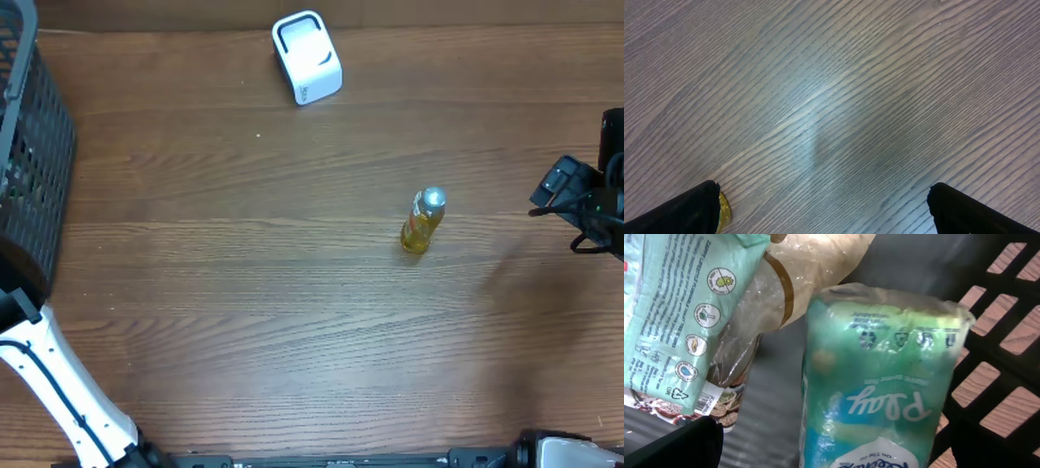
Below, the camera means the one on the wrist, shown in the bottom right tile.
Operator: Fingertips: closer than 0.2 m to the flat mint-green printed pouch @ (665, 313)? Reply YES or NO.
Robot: YES.
